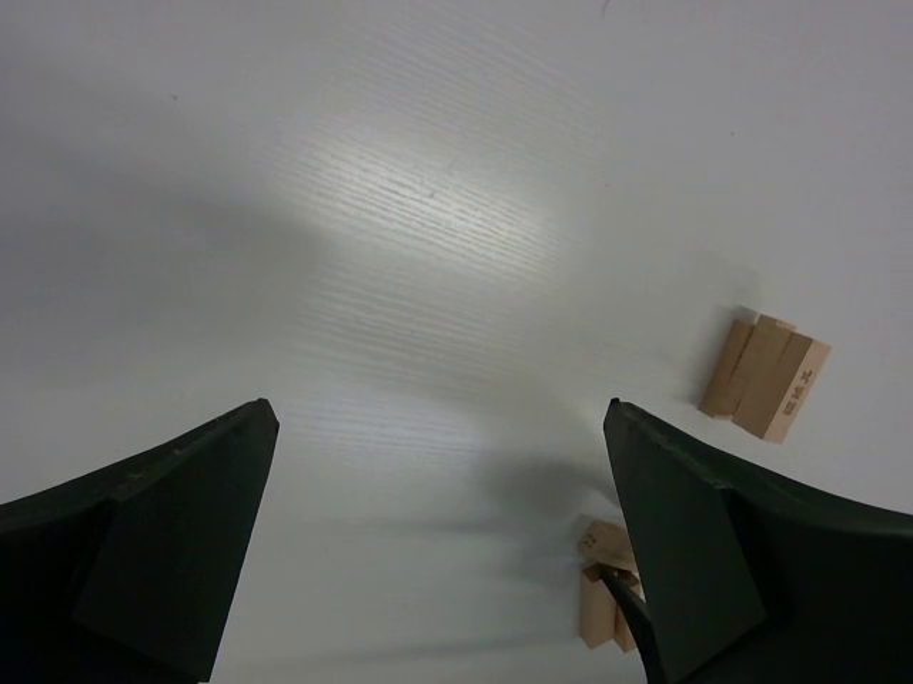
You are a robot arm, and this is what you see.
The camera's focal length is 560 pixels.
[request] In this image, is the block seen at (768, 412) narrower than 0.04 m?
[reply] yes
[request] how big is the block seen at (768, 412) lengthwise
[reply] approx. 0.074 m
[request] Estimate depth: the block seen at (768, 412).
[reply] approx. 0.380 m
